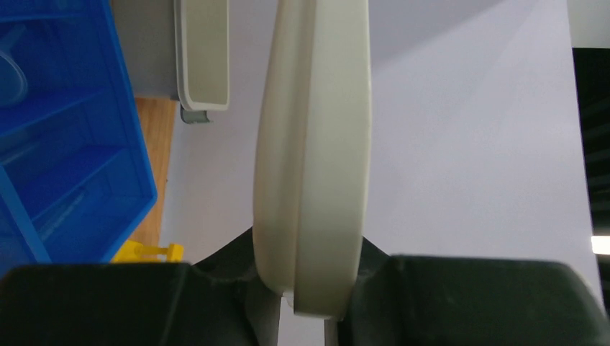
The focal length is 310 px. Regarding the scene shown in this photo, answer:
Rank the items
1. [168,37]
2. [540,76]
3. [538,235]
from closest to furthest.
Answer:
[168,37] → [538,235] → [540,76]

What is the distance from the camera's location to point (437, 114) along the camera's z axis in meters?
0.66

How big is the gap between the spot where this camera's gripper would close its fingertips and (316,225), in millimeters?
90

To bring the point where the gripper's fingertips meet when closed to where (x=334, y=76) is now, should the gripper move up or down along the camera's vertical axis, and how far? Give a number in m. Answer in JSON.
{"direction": "up", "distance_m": 0.037}

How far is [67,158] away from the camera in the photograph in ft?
1.28

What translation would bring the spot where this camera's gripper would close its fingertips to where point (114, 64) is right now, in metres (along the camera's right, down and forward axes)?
(-0.218, -0.146, 0.217)

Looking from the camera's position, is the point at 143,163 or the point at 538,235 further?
the point at 538,235

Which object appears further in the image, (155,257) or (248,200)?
(248,200)

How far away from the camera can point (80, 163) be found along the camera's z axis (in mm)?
380

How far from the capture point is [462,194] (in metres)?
0.64

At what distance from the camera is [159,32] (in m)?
0.41

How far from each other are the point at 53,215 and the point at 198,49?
381 mm

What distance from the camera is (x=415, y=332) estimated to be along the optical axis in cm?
3.1

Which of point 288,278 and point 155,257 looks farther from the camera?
point 155,257

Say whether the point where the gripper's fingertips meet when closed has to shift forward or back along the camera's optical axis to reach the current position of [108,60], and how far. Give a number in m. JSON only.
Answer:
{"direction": "forward", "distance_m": 0.215}

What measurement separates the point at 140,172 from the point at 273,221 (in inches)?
17.28

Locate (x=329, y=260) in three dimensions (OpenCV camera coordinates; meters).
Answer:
(0.006, 0.018, 0.062)

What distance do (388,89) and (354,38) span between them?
65.3 centimetres

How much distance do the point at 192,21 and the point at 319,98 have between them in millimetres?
626

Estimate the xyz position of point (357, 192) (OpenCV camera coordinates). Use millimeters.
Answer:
(11, 4, 61)

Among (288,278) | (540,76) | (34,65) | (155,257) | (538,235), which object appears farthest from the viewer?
(540,76)

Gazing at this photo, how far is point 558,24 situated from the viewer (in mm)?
691

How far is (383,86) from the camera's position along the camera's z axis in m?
0.68

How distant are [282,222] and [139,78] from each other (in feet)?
1.47

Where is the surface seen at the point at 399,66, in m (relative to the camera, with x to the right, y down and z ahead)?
(0.217, -0.231, 0.681)

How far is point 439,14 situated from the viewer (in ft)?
2.29

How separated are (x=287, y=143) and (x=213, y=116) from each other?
2.354 ft
